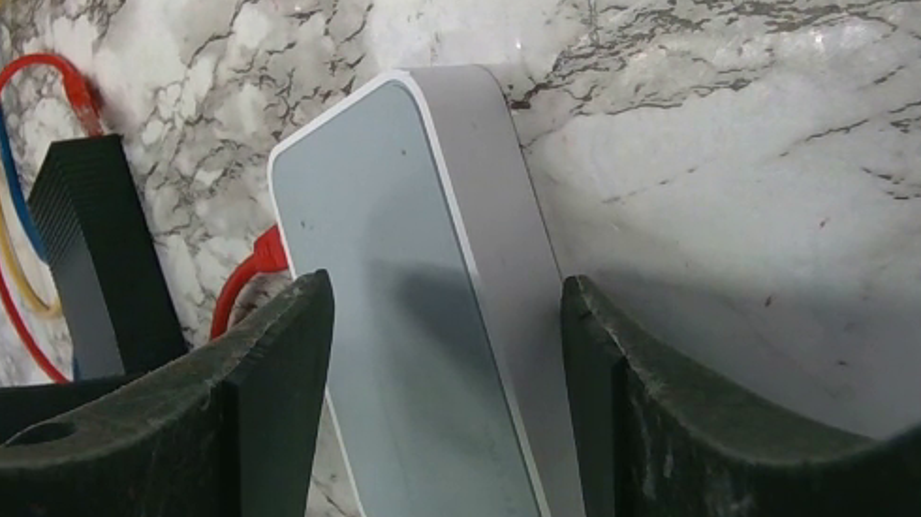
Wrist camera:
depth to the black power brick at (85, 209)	30.5 cm
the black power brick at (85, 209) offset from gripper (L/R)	15.5 cm left
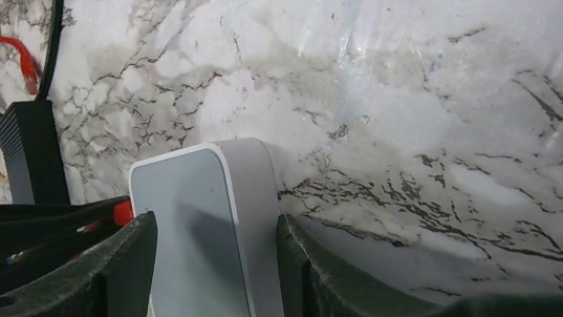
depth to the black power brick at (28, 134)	30.9 cm
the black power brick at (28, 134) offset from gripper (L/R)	14.6 cm left
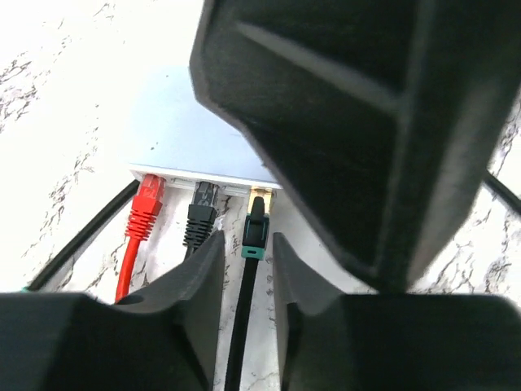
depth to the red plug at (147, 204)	16.7 cm
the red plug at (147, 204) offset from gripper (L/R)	5.4 cm left
